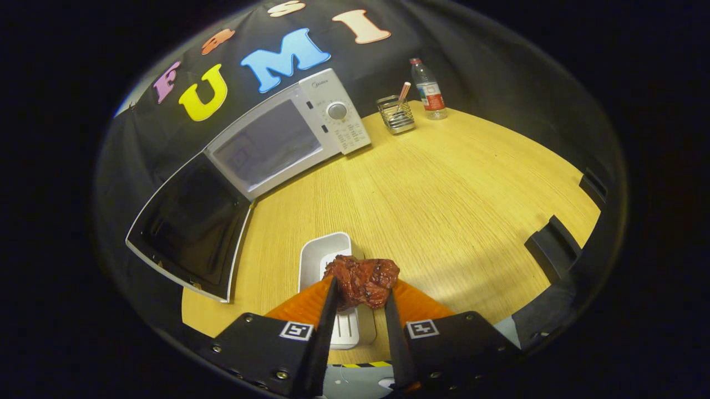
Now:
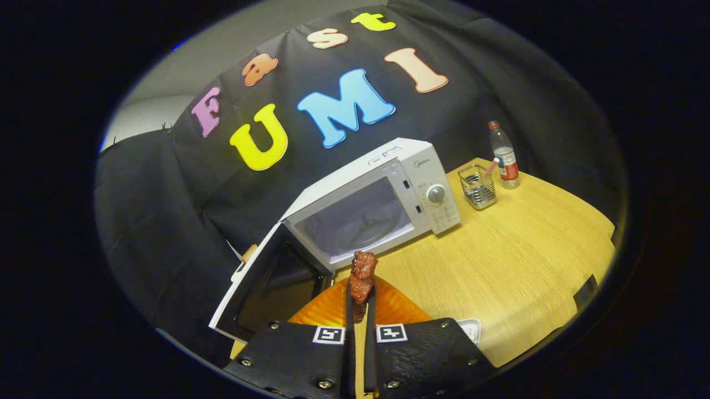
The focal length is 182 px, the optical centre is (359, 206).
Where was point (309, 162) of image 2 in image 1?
[245, 107]
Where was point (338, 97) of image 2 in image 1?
[278, 51]
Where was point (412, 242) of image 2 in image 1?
[323, 165]
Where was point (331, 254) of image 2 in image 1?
[251, 183]
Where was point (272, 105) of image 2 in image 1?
[218, 65]
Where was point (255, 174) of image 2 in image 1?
[197, 124]
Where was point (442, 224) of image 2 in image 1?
[349, 142]
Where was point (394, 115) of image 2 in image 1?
[329, 61]
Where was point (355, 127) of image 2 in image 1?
[290, 73]
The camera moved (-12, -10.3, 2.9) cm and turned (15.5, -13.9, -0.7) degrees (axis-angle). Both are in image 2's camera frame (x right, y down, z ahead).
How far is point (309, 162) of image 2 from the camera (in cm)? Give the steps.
Same point in image 1: (245, 107)
Lens distortion: too large to triangulate
Estimated depth ≈ 77.2 cm
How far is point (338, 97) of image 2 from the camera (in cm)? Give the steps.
Same point in image 1: (278, 51)
Lens distortion: too large to triangulate
Estimated depth ≈ 63.5 cm
